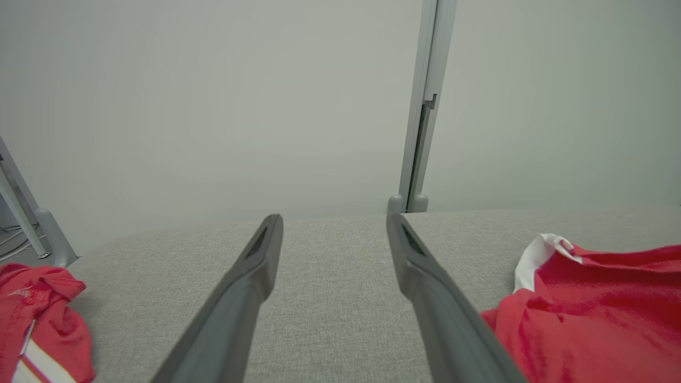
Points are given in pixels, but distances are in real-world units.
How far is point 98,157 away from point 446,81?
~85.3 cm
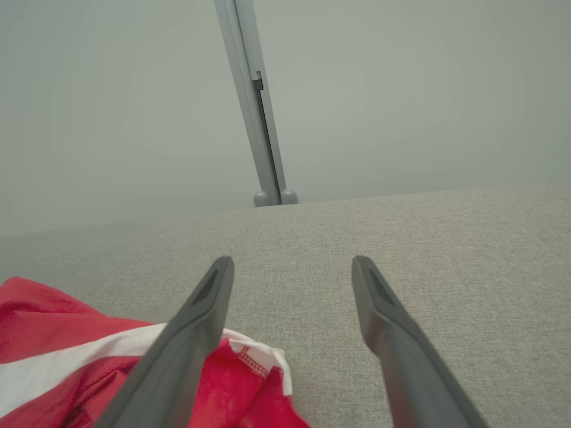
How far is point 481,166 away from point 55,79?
~97.0 cm
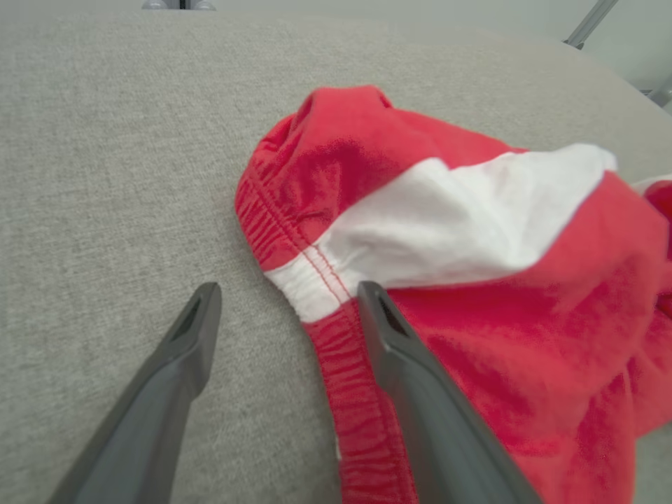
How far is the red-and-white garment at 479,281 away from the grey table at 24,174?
~16.0 cm
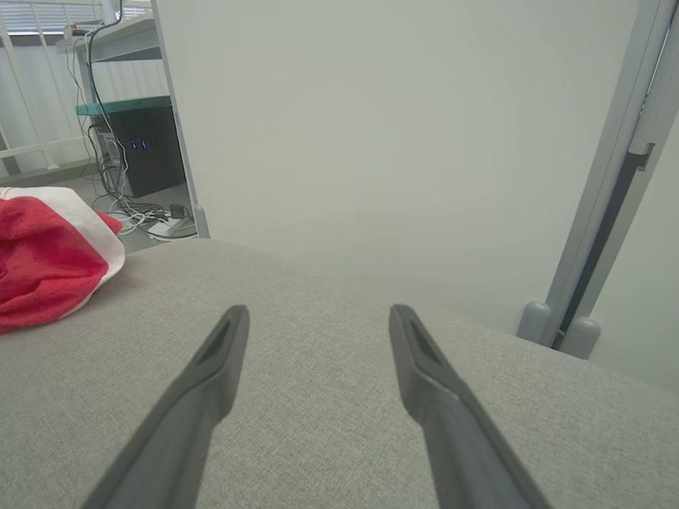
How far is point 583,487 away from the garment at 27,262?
~49.2 cm
